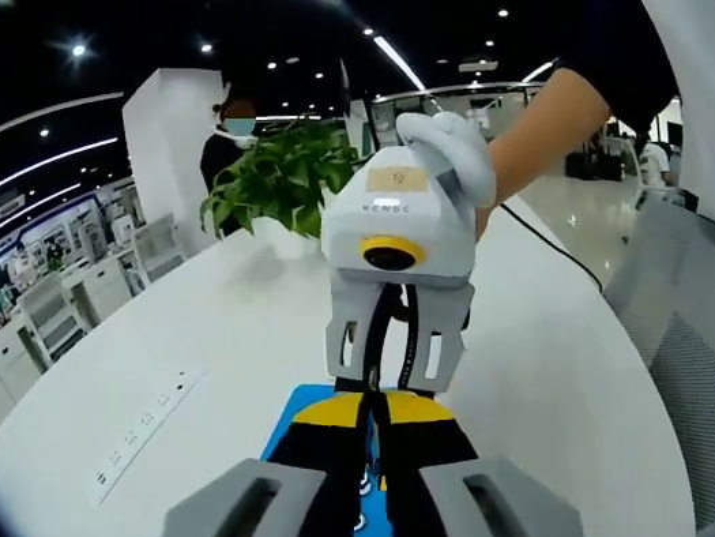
camera depth of the spot at (210, 391): 32.2 cm.
sensor-to-spot at (154, 176) distance: 251.9 cm.
the spot at (580, 356) range from camera: 23.7 cm.
the spot at (568, 365) depth value: 23.4 cm.
